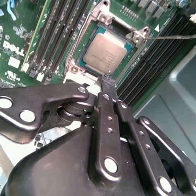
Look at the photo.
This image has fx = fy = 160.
<question>In the actual world, point x=158, y=106 is how far from the cpu @ x=105, y=52?</question>
<answer>about 10.0 centimeters</answer>
<question>how far away is point x=59, y=51 from the camera in this shot</question>
<answer>about 19.6 centimeters</answer>
<question>If I drew a straight line from point x=195, y=48 to point x=115, y=76, how long would it be?</question>
<answer>about 10.5 centimeters</answer>
<question>How much more depth does point x=195, y=48 have than point x=98, y=15?</question>
<answer>about 3.2 centimeters</answer>
